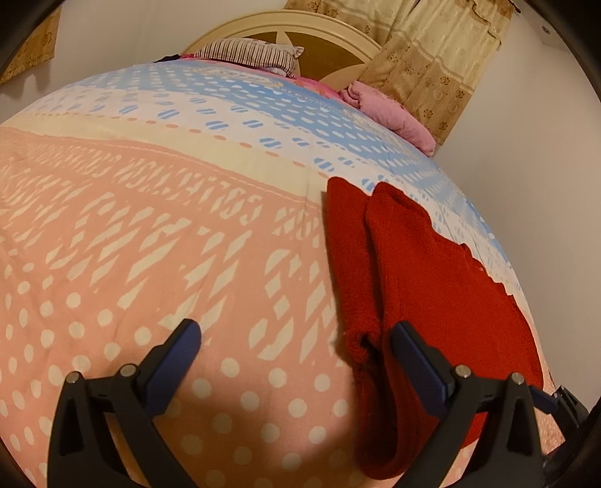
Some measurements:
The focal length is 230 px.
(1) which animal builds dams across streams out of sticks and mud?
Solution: a beaver
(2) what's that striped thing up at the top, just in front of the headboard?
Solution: it looks like a striped pillow.
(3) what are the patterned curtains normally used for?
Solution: they're used to cover a window and block light or give privacy.
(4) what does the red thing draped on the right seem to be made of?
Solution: soft, fuzzy fabric
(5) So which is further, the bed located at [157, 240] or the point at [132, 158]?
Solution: It's the point at [132, 158].
